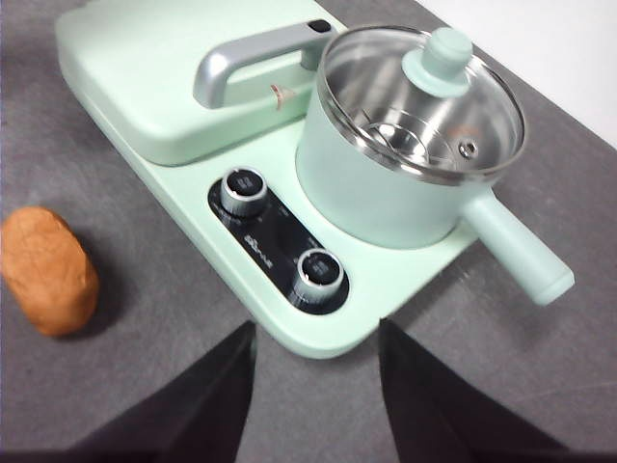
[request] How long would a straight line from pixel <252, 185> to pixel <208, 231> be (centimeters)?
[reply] I get 4.6 centimeters.
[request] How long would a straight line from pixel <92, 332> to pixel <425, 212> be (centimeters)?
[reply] I get 24.8 centimeters.
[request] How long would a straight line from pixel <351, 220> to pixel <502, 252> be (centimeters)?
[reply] I get 10.8 centimeters.
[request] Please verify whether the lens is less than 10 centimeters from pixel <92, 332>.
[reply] no
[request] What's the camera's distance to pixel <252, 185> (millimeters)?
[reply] About 318 millimeters from the camera.
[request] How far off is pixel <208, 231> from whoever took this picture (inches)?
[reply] Close to 12.2 inches.
